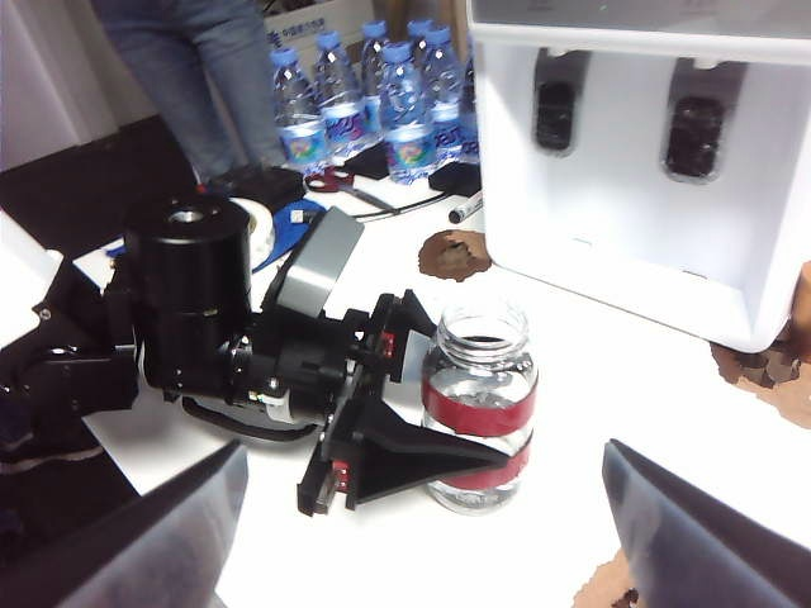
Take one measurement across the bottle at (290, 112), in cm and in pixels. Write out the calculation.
True span ~ 5.7 cm
Opposite edges: (276, 117), (317, 105)
Span in pixels = sqrt((317 - 276)**2 + (117 - 105)**2) = 43 px
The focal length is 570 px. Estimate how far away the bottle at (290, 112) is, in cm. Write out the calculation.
Distance from the camera = focal length * true span / span in pixels = 570 * 5.7 / 43 = 75.6 cm
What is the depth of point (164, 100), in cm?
140.1
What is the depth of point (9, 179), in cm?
301.4
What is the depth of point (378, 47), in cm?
81.8
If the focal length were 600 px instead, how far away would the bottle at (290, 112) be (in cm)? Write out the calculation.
Distance from the camera = focal length * true span / span in pixels = 600 * 5.7 / 43 = 79.5 cm
